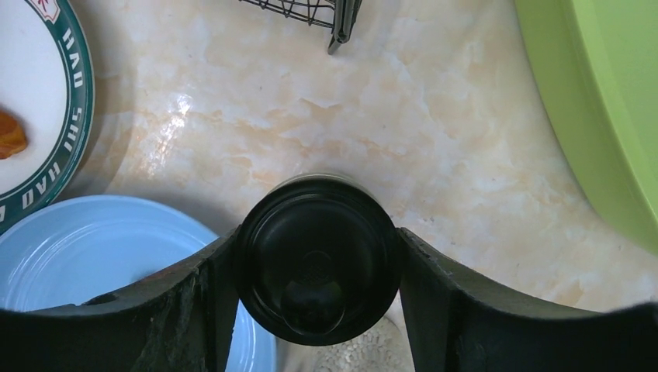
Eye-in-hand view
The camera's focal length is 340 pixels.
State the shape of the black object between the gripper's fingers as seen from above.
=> It looks round from above.
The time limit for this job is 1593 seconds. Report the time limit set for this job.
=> The time limit for this job is 1593 seconds.
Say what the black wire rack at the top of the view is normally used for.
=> A wire rack like that is normally used for holding or storing things.
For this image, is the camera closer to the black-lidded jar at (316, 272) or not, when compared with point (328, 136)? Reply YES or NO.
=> YES
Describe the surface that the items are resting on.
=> A cream, marble-patterned surface
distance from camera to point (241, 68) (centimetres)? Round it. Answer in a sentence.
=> The estimated depth of point (241, 68) from the camera is 22 centimeters.
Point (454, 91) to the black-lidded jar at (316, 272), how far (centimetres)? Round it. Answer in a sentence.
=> From point (454, 91) to the black-lidded jar at (316, 272) it is 17 centimeters.
